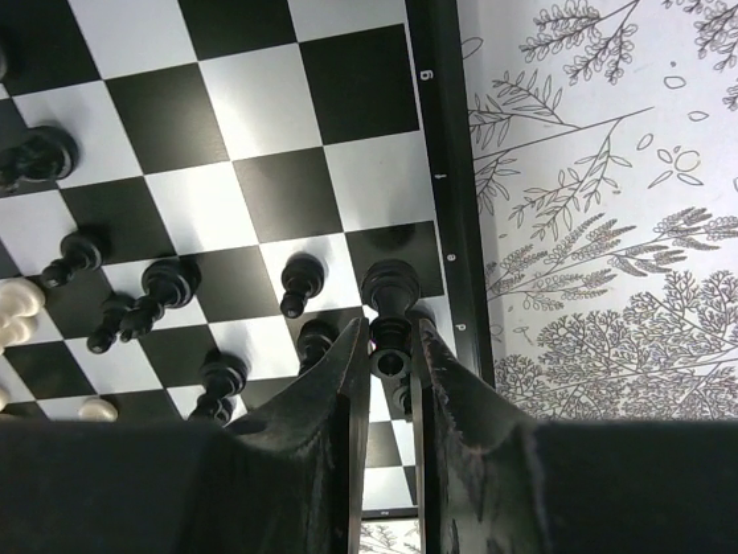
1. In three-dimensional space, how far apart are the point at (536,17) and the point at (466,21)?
0.9 inches
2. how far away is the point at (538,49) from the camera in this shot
The point at (538,49) sits about 6.4 inches away.
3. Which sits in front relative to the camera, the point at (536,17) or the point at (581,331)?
The point at (536,17) is closest.
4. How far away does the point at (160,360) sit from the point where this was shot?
I'd estimate 8.8 inches.
